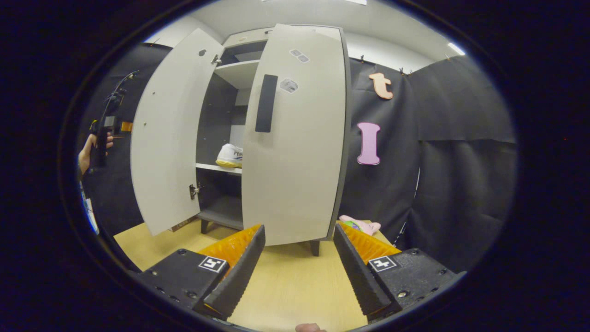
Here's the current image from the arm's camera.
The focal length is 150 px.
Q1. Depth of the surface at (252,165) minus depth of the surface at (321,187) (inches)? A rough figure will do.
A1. About -2 inches.

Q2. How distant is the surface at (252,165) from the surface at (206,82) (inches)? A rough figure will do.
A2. Around 17 inches, point to point.

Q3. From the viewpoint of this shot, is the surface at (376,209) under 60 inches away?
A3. yes

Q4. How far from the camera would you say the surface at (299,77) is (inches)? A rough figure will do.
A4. 12 inches from the camera.

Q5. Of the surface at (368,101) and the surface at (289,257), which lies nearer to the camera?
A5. The surface at (289,257).

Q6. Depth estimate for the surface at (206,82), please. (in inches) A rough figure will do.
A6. The surface at (206,82) sits about 15 inches away.

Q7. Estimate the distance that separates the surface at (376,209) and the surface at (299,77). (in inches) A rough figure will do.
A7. Around 37 inches.

